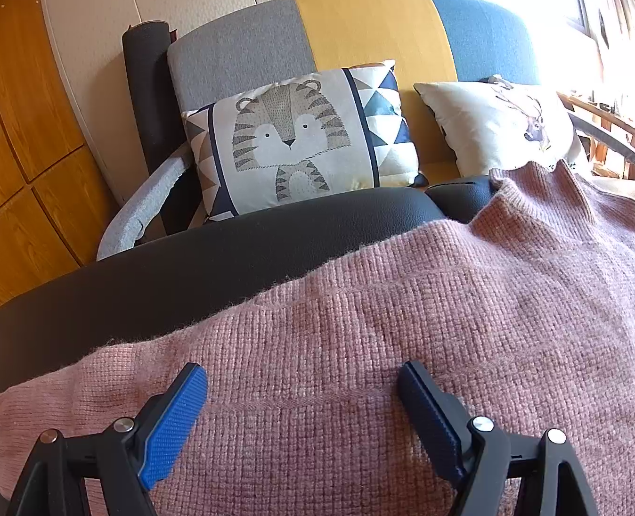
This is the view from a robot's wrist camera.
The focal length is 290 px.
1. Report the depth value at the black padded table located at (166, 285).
It's roughly 20.2 centimeters from the lens.
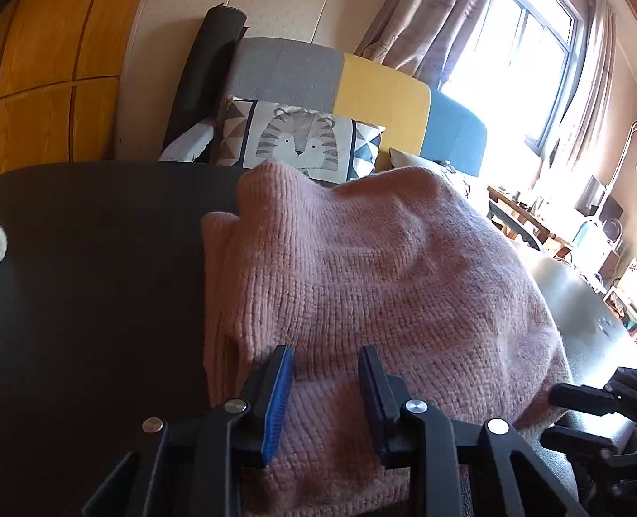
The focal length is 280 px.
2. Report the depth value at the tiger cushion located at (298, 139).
It's roughly 74.8 centimeters from the lens.
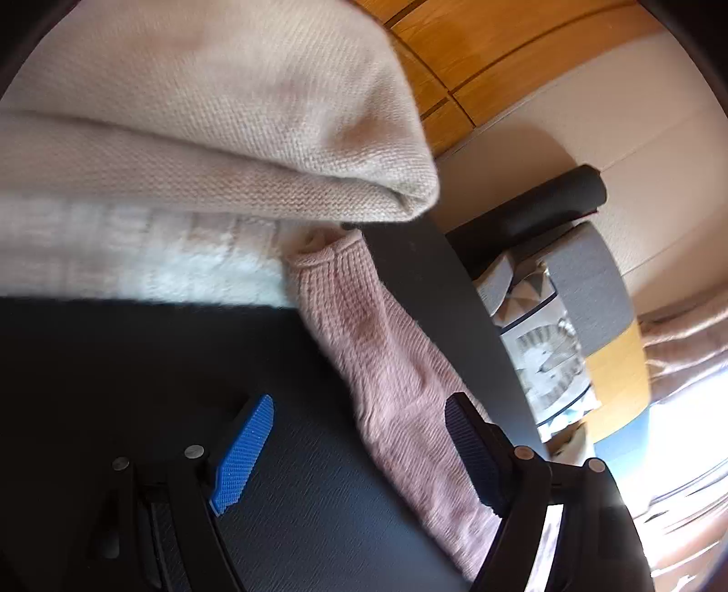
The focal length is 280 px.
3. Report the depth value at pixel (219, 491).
It's roughly 5.7 centimeters from the lens.
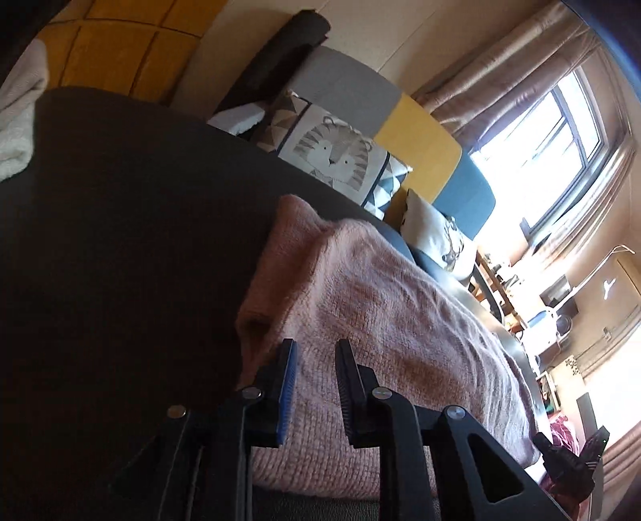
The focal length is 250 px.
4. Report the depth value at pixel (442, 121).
It's roughly 83.0 centimeters from the lens.
